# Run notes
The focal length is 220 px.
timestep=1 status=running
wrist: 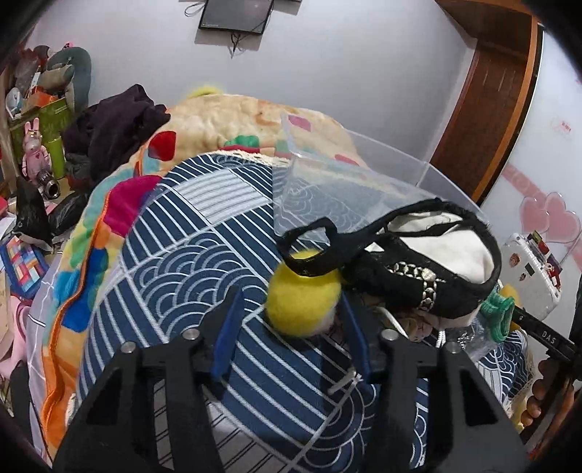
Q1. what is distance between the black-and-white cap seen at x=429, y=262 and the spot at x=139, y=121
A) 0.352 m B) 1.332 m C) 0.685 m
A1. C

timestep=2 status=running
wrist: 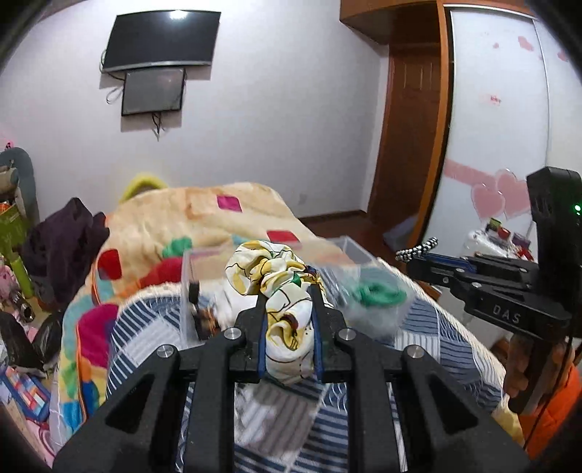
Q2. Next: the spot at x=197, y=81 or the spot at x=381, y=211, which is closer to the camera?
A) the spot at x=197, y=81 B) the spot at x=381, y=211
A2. A

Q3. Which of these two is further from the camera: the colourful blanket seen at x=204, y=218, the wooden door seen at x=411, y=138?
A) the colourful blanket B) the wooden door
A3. B

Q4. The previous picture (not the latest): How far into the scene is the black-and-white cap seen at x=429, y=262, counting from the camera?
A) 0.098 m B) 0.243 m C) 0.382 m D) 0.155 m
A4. A

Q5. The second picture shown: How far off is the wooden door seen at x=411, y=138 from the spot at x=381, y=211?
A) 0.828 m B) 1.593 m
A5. A

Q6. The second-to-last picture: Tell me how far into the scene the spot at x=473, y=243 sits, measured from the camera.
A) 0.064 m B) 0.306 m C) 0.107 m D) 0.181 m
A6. C

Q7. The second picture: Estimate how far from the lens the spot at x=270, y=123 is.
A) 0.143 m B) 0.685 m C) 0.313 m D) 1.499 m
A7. D

